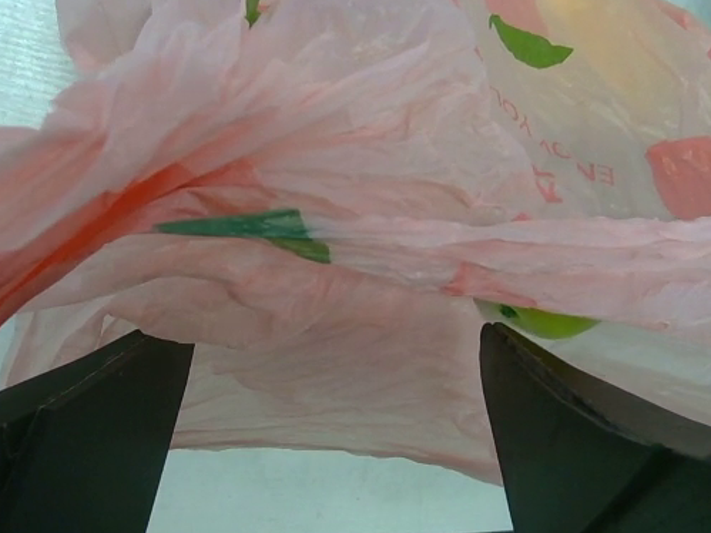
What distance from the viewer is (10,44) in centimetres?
21.3

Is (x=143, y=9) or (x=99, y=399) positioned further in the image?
(x=143, y=9)

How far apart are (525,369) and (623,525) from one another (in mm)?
41

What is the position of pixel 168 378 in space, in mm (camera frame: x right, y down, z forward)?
(-45, 27, 135)

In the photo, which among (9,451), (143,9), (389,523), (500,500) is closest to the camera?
(9,451)

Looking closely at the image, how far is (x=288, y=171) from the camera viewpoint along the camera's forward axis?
16.9 cm

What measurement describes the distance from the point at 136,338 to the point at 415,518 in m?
0.281

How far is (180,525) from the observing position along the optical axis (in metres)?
0.284

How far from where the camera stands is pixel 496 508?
1.239 ft

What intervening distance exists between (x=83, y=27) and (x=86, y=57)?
1.1 cm

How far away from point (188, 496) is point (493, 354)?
21.3 centimetres

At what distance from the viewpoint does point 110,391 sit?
102mm

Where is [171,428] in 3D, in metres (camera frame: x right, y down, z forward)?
(-0.045, 0.040, 0.136)

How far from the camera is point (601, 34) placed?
0.243 meters

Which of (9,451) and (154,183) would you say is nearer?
(9,451)

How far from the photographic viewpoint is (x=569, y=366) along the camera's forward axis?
0.109 metres

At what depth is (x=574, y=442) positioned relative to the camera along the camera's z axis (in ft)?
0.281
